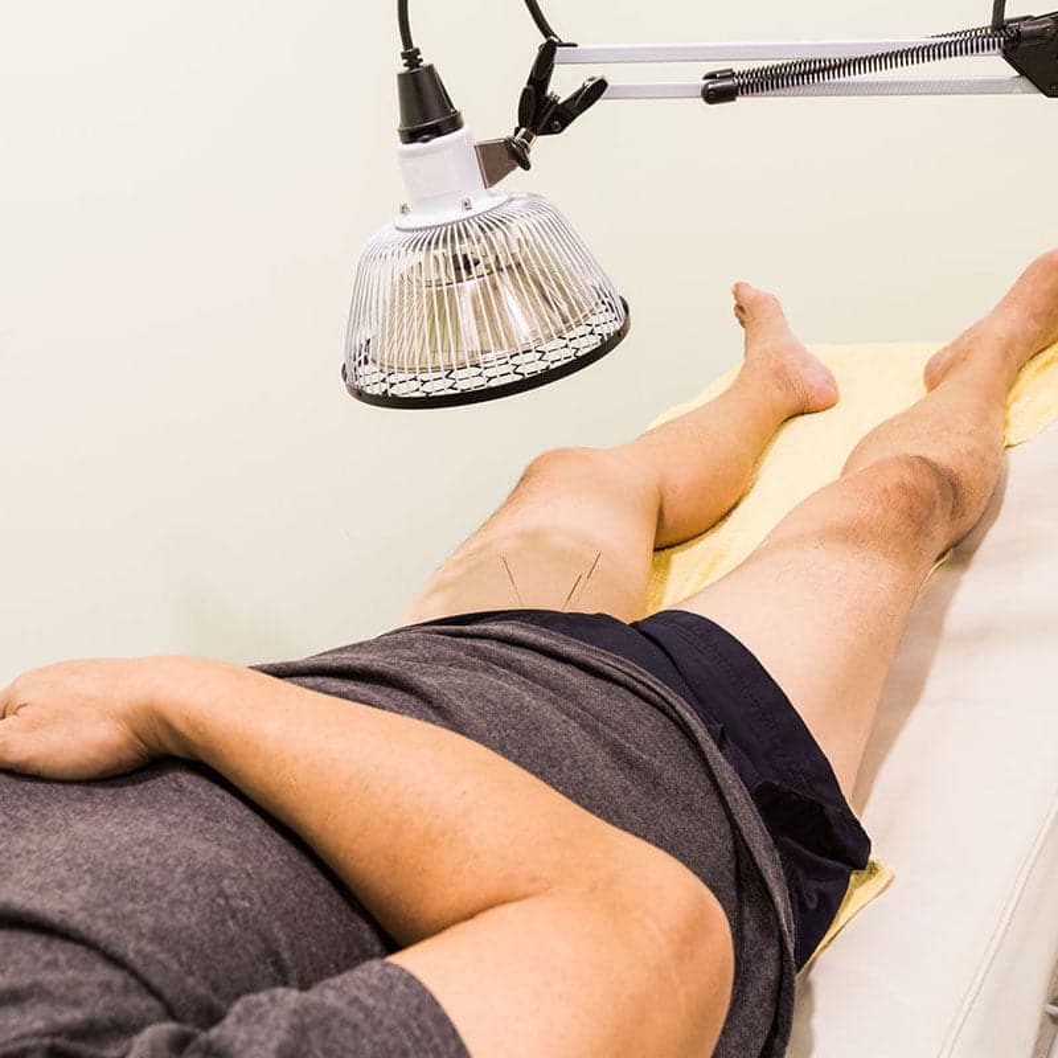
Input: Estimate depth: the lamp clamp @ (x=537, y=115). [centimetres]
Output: 127.5 centimetres
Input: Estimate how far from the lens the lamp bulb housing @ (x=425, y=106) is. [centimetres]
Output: 119.6 centimetres
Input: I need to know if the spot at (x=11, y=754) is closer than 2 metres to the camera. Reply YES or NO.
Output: YES
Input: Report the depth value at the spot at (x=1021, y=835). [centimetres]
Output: 129.3 centimetres
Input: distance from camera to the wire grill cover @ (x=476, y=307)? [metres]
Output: 1.194 metres
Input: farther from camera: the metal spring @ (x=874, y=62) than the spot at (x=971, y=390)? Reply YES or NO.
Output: NO
